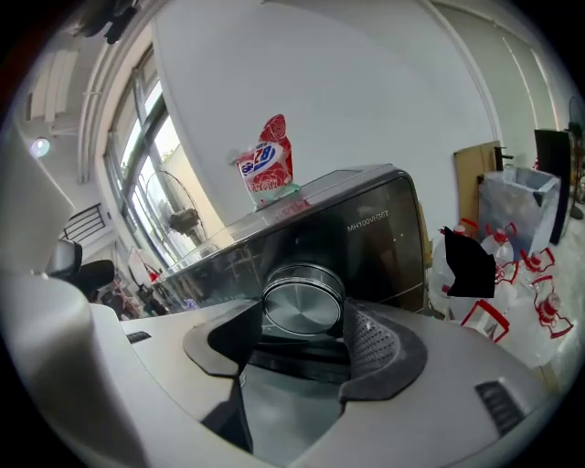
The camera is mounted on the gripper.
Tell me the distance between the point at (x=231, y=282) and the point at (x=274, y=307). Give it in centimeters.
~5.2 cm
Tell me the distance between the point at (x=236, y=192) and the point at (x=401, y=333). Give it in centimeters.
~104.9 cm
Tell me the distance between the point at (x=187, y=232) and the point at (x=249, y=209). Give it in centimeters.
~51.2 cm
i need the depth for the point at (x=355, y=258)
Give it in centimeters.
~9.0 cm
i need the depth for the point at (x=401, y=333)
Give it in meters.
~0.044 m
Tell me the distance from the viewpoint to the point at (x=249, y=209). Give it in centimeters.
~95.3 cm
